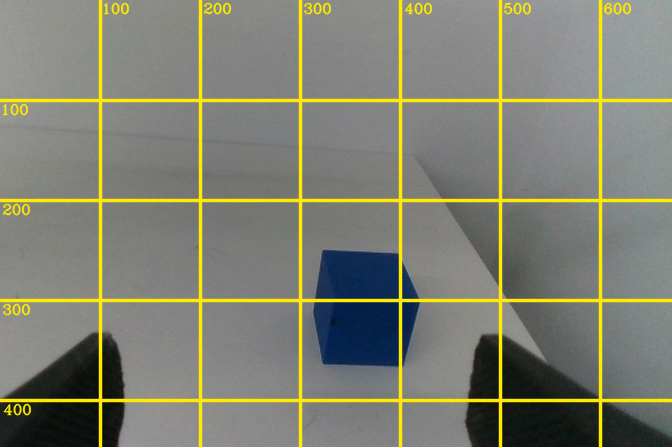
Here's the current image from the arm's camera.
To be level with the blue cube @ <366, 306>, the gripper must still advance 7in.
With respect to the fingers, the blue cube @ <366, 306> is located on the right.
